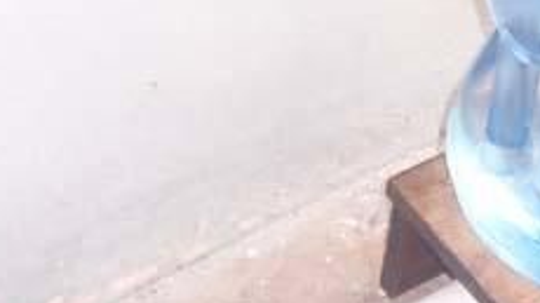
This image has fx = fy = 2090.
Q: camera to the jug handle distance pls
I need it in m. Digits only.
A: 1.59
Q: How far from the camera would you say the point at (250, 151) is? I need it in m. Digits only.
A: 1.77
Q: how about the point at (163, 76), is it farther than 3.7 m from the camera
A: Nope
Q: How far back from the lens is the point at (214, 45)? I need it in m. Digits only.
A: 1.66
